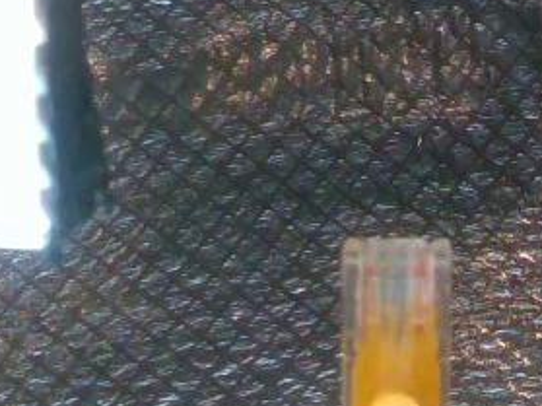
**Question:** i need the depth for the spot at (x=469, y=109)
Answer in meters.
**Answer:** Roughly 0.379 meters from the viewpoint.

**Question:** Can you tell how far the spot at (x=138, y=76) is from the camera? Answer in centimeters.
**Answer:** Looks like 39.0 centimeters.

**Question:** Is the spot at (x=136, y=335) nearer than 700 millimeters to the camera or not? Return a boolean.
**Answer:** true

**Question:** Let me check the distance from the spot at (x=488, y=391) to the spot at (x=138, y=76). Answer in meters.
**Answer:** Close to 0.151 meters.

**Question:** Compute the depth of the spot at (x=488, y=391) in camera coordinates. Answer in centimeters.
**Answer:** Close to 36.6 centimeters.

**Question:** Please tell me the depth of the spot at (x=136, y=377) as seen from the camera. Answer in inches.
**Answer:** Approximately 14.8 inches.

